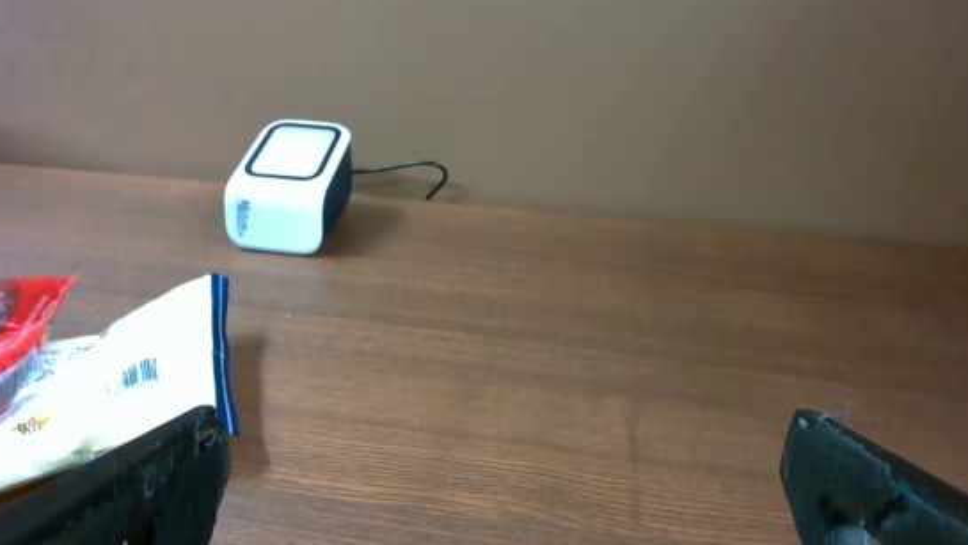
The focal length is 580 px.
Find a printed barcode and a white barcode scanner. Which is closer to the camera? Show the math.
Printed barcode: pixel (0, 387), depth ≈ 28.0 cm
White barcode scanner: pixel (292, 180), depth ≈ 50.2 cm
Comparison: 28.0 < 50.2
Closer: printed barcode
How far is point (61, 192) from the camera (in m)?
0.597
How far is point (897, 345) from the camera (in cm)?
44.1
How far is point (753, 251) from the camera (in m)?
0.569
